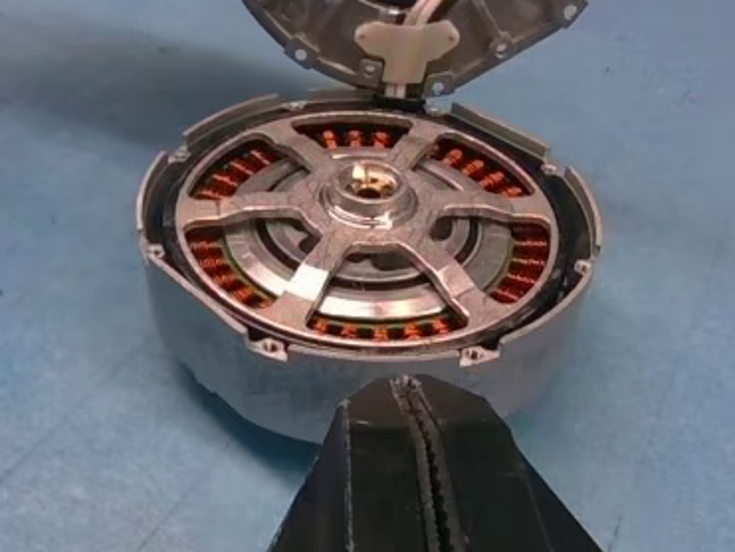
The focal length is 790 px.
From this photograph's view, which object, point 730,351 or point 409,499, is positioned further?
point 730,351

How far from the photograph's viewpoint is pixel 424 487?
0.074m

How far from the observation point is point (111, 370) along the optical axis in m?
0.174

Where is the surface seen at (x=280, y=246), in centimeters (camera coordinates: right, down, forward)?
(-1.8, -0.6, 15.9)

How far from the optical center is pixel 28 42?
28.9 cm

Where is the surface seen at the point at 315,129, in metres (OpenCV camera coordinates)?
(-0.013, -0.036, 0.192)

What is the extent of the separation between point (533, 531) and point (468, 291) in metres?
0.084

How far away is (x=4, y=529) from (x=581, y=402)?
12.3 centimetres

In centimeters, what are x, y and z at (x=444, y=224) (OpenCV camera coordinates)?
(1.6, -1.1, 16.7)

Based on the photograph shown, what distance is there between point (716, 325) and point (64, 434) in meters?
0.155

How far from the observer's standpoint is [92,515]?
146 millimetres

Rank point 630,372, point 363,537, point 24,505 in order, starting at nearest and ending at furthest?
point 363,537
point 24,505
point 630,372

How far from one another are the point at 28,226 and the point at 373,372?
124 mm

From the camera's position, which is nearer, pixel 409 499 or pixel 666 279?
pixel 409 499

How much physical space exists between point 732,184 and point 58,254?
19.7cm

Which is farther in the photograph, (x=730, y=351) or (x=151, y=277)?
(x=730, y=351)

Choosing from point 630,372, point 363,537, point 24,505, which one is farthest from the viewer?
point 630,372

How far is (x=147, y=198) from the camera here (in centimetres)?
16.5

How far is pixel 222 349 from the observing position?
14.5 cm

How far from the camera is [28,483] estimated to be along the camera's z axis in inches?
5.91

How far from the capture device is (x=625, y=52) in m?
0.306

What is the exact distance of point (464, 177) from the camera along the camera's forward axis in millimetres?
182
